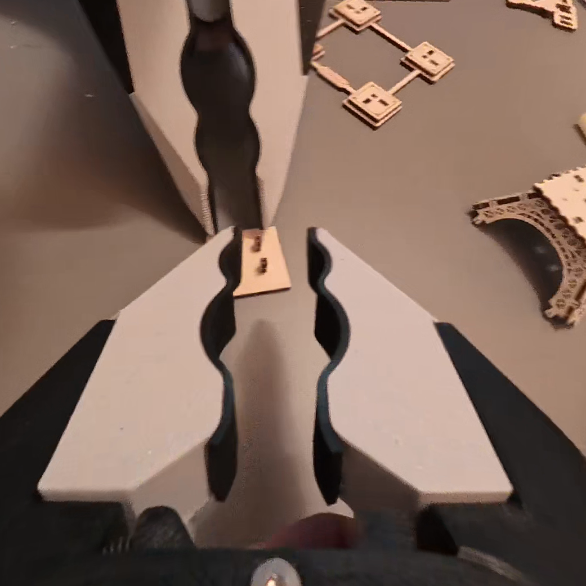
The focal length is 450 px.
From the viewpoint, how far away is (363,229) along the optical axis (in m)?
0.220

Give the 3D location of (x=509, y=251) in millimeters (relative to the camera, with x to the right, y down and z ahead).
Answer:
(105, -21, 227)

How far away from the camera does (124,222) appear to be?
200 mm

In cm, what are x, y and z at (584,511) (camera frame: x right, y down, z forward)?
(3.9, 2.9, 6.4)

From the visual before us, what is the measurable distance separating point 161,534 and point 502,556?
0.043 m

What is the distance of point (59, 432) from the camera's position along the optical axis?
0.231 ft

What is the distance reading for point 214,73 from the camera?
25.0cm

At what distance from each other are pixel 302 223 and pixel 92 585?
0.590ft

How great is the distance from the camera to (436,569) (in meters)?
0.053

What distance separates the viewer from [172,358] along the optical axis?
8.4cm

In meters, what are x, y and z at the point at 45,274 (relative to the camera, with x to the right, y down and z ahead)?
(-0.103, -0.008, 0.184)

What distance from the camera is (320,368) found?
0.186 metres

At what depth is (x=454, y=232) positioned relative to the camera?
227mm

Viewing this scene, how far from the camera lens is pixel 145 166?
215 millimetres
